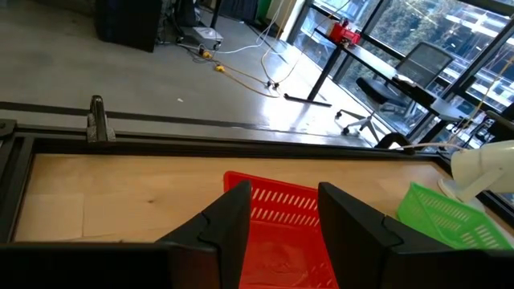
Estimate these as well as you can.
Q: fingertip offset to the red basket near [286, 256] in gripper frame? No need to be exact.
Answer: right 2 cm / down 15 cm / forward 12 cm
